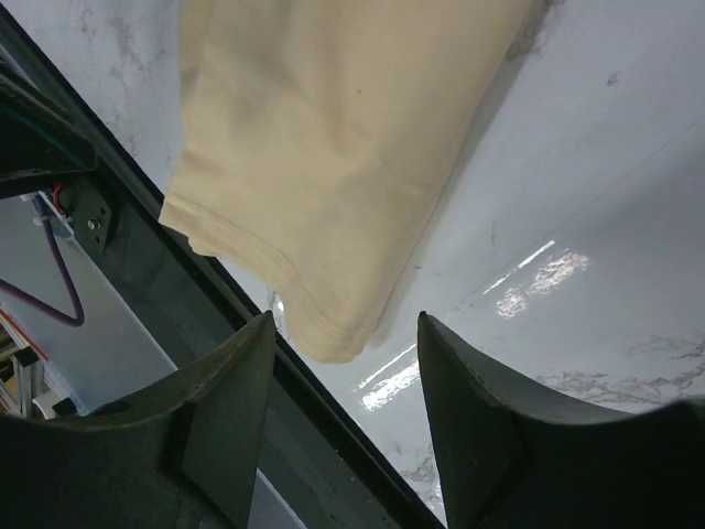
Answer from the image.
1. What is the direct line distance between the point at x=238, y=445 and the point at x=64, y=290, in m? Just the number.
0.509
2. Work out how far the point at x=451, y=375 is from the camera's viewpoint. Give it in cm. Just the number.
10.3
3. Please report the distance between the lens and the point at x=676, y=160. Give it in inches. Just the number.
5.5
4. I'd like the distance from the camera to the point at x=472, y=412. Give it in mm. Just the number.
85
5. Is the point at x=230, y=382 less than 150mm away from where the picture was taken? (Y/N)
Y
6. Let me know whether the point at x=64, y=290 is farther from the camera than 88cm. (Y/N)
N
